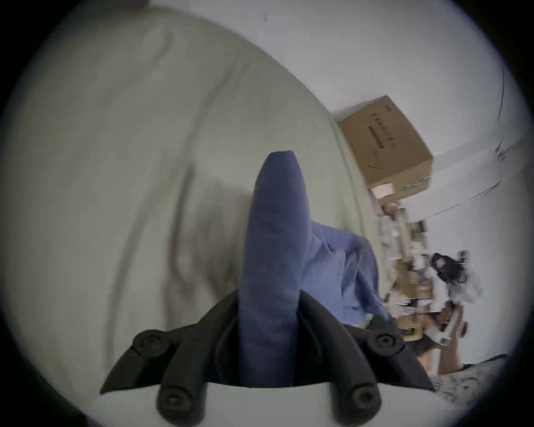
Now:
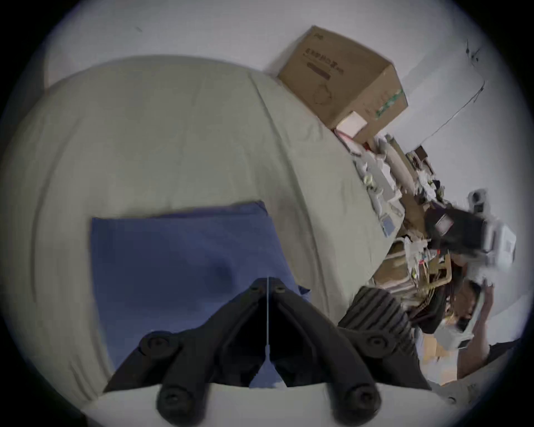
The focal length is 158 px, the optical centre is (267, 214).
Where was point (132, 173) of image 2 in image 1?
[310, 183]
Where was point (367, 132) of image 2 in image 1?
[390, 199]
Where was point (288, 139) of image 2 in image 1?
[356, 193]
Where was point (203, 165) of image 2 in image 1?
[336, 199]
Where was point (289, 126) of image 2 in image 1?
[356, 182]
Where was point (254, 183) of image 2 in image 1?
[351, 221]
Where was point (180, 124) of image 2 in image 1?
[320, 157]
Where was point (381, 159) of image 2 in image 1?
[394, 224]
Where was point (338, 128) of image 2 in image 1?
[372, 189]
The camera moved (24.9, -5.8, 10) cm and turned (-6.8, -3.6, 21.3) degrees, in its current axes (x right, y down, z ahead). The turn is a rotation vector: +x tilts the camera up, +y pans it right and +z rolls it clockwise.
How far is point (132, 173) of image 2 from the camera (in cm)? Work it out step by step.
In image 1: (310, 183)
Lens distortion: too large to triangulate
Depth ≈ 16.1 cm
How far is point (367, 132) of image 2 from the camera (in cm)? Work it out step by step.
In image 1: (390, 199)
Lens distortion: too large to triangulate
Depth ≈ 80.8 cm
